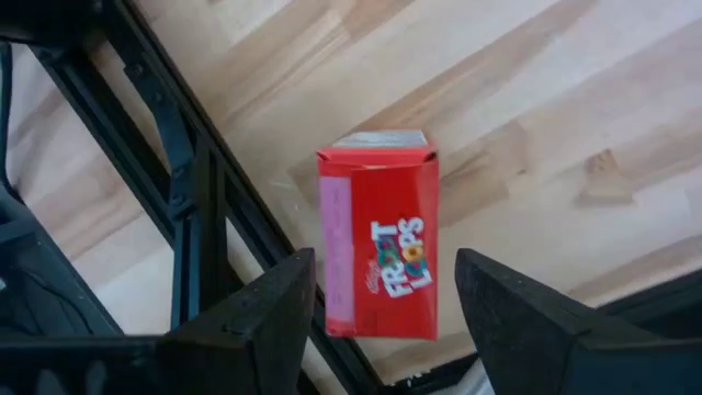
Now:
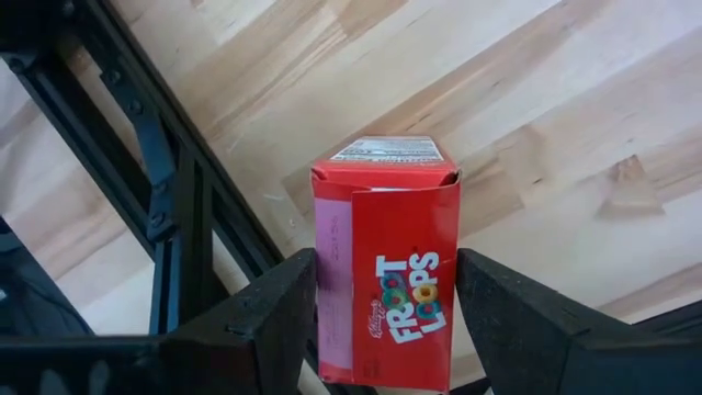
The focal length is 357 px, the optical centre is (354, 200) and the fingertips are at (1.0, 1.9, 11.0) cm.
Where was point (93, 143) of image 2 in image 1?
[115, 131]
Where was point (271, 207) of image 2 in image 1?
[279, 194]
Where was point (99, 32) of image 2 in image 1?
[124, 29]
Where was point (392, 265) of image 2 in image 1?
[385, 230]
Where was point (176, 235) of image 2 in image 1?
[193, 215]
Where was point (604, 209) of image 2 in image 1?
[581, 197]
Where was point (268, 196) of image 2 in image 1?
[275, 184]
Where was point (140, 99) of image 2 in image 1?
[162, 92]
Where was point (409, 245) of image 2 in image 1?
[398, 212]
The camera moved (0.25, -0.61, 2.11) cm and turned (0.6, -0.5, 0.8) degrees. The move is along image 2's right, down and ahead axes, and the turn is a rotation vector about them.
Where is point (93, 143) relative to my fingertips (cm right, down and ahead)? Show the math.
Match in image 1: (115, 131)
Lens distortion: small
Corrected for the turn = (115, 131) rotated by (-0.6, 0.5, -0.8) degrees = (119, 139)
Shift in x = 119 - 93 = 26 px
Pixels from centre = 119 - 354 = -235 px
Depth = (focal length · move right - pixels from centre · move ahead) / shift = (357 · 0.25 - (-235) · 2.11) / 26 = (89.25 - (-495.85)) / 26 = 585.1 / 26 = 22.5 cm
Right of the camera ≈ -16.7 cm
Down from the camera ≈ -3.7 cm
Offset = (right, down, depth) - fingertips = (-16.7, -3.7, 22.5) - (1.0, 1.9, 11.0) = (-17.7, -5.6, 11.5) cm
Between the fingers? no
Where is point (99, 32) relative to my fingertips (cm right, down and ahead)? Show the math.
Match in image 1: (124, 29)
Lens distortion: small
Corrected for the turn = (124, 29) rotated by (-0.6, 0.5, -0.8) degrees = (127, 38)
Shift in x = 127 - 99 = 28 px
Pixels from centre = 127 - 354 = -227 px
Depth = (focal length · move right - pixels from centre · move ahead) / shift = (357 · 0.25 - (-227) · 2.11) / 28 = (89.25 - (-478.97)) / 28 = 568.22 / 28 = 20.3 cm
Right of the camera ≈ -14.7 cm
Down from the camera ≈ -9.7 cm
Offset = (right, down, depth) - fingertips = (-14.7, -9.7, 20.3) - (1.0, 1.9, 11.0) = (-15.7, -11.6, 9.3) cm
Between the fingers? no
